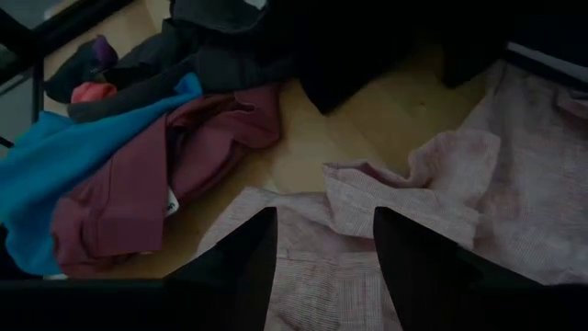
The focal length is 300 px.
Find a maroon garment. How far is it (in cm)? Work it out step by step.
Pixel: (193, 145)
Opposite edges: (59, 265), (274, 87)
Apparent span = sqrt((274 - 59)^2 + (265 - 87)^2) = 279 px
Real span: about 23.1 cm
Distance from the camera = focal length * real span / apparent span = 300 * 23.1 / 279 = 24.8 cm
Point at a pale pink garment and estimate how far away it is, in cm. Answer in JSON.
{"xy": [517, 147], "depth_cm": 22.1}
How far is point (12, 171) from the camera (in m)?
0.24
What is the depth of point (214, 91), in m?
0.29
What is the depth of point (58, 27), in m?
0.56
